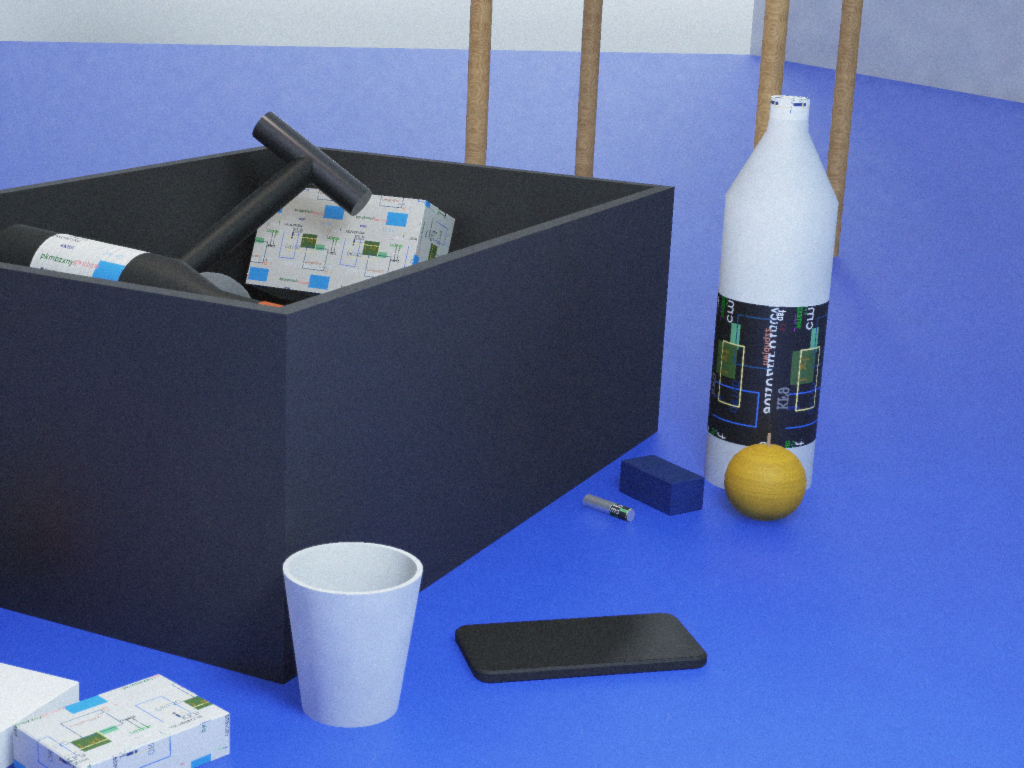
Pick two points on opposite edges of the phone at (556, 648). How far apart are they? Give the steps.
Actual size ≈ 14.7 cm
Endpoints: (463, 655), (695, 640)
Apparent size = √((695 − 463)² + (655 − 640)²) = 232 px
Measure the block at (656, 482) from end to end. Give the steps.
Actual size ≈ 7.2 cm
Endpoints: (621, 467), (702, 503)
Apparent size = √((702 − 621)² + (503 − 467)²) = 89 px
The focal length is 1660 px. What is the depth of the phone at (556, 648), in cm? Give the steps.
Distance = focal length × actual size / apparent size = 1660 × 14.7 / 232 = 105.2 cm
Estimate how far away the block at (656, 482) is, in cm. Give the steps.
Distance = focal length × actual size / apparent size = 1660 × 7.2 / 89 = 134.3 cm
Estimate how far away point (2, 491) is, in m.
1.03
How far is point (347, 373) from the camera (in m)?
0.97
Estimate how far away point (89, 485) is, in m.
0.99
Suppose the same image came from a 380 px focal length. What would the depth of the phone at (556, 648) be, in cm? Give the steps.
Distance = focal length × actual size / apparent size = 380 × 14.7 / 232 = 24.1 cm
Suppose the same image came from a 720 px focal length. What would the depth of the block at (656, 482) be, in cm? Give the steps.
Distance = focal length × actual size / apparent size = 720 × 7.2 / 89 = 58.2 cm
